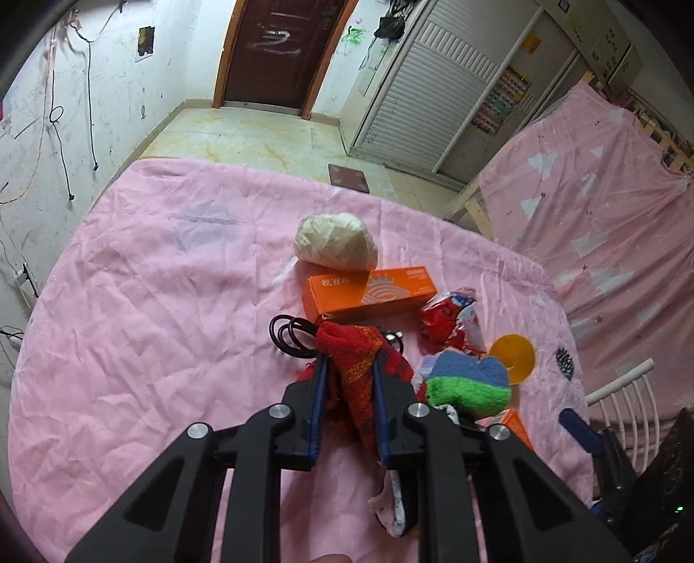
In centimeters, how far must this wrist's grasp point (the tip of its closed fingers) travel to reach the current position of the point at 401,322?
7.1

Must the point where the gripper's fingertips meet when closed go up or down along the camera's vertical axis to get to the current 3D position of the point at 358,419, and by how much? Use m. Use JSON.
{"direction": "down", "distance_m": 0.021}

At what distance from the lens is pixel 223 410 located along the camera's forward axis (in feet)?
0.381

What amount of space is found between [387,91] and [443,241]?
5.734 ft

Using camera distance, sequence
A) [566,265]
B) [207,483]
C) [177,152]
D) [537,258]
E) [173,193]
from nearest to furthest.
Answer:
[207,483]
[173,193]
[566,265]
[537,258]
[177,152]

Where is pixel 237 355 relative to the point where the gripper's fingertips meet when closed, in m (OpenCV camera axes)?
(-0.060, -0.002, 0.004)

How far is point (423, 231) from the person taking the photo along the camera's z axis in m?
0.250

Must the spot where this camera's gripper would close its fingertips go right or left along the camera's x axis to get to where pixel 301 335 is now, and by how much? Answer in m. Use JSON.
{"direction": "left", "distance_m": 0.027}

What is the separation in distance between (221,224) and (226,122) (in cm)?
211.5

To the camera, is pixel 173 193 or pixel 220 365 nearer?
pixel 220 365

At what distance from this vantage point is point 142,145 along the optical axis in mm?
1122

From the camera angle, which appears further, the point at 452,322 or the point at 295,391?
the point at 452,322

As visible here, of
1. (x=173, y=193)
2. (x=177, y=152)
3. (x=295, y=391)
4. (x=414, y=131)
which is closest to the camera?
(x=295, y=391)

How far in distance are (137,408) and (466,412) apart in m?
0.176

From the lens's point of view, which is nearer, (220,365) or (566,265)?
(220,365)

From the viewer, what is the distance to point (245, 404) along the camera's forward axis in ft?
0.402

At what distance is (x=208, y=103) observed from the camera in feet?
5.375

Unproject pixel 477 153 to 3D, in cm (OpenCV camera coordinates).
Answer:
(114.3, -125.7, 191.6)

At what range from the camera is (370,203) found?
24.1 centimetres

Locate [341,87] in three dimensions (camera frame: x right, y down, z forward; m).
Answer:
(-0.065, -1.802, 1.787)

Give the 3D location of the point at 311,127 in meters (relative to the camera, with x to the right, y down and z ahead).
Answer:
(-0.320, -1.435, 1.936)

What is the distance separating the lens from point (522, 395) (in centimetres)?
19.7

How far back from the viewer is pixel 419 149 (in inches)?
72.56

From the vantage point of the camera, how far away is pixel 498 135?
1.739 m

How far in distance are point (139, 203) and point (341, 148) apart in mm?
2028

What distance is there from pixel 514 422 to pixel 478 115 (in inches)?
90.23

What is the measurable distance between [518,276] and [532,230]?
1222mm
